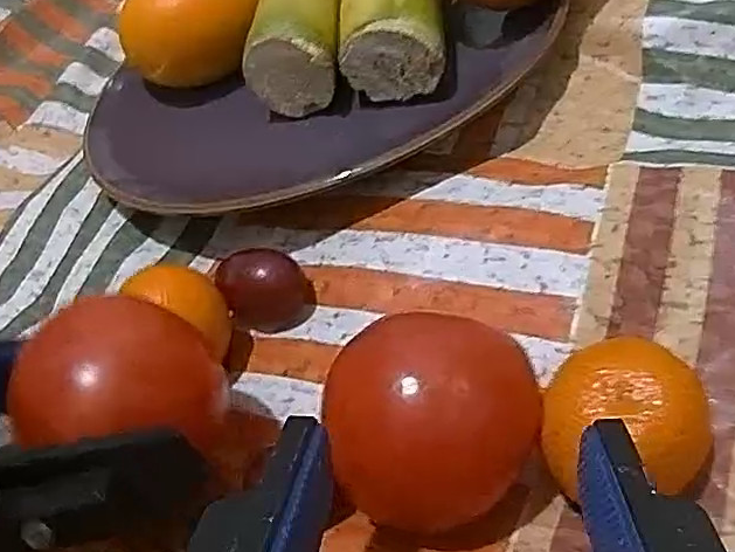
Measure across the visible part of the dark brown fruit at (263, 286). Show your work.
Actual span: about 2.4 cm
Edges: (245, 250), (285, 328)
Span in the image = sqrt((285 - 245)^2 + (328 - 250)^2) = 88 px
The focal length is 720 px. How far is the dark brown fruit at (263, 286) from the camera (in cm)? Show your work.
Distance = focal length * actual span / span in the image = 720 * 2.4 / 88 = 19.6 cm
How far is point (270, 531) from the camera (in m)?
0.086
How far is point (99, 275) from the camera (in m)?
0.220
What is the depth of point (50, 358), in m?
0.129
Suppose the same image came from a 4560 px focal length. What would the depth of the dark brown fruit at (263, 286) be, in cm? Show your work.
Distance = focal length * actual span / span in the image = 4560 * 2.4 / 88 = 124.4 cm
